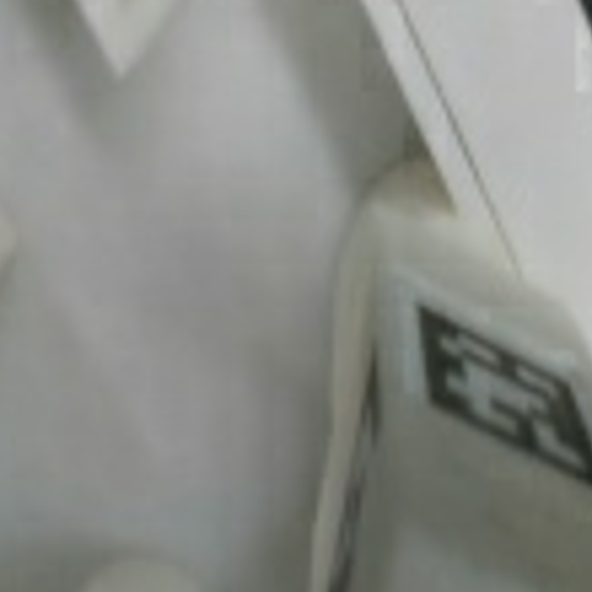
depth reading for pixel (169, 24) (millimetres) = 151
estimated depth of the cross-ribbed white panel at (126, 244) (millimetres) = 158
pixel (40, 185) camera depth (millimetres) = 158
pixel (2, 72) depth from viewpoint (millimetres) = 155
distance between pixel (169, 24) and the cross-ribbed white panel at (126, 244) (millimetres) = 24
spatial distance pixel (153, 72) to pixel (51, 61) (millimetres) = 17
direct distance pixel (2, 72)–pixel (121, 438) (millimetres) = 42
